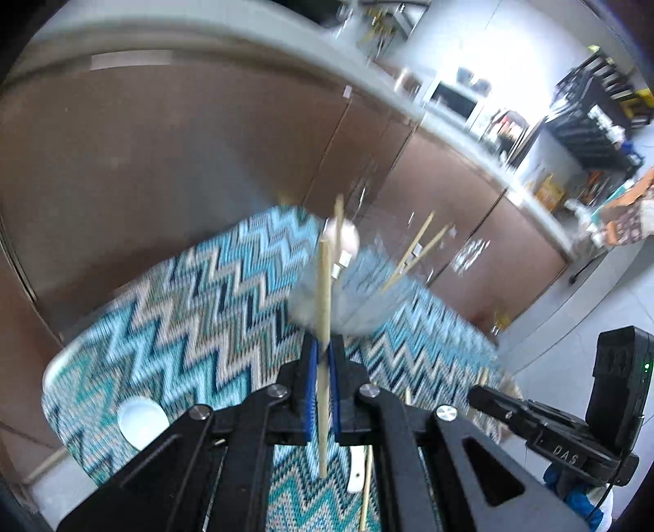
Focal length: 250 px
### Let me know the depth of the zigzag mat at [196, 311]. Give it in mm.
~270 mm.

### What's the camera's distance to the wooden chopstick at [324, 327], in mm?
~113 mm.

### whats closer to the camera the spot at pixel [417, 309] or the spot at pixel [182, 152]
The spot at pixel [182, 152].

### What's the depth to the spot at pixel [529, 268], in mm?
~814 mm.

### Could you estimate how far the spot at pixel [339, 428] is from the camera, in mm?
~67 mm.

